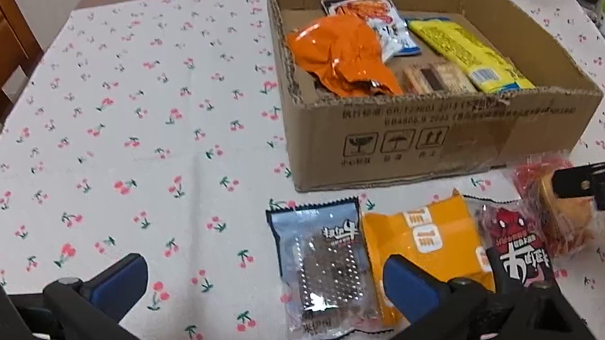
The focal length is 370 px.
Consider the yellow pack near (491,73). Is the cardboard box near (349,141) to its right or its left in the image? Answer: Left.
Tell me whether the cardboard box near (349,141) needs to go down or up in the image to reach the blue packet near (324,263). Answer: Down.
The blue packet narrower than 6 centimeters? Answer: Yes.
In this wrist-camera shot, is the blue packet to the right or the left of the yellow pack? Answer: Left.
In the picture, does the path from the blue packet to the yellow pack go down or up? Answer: Up.
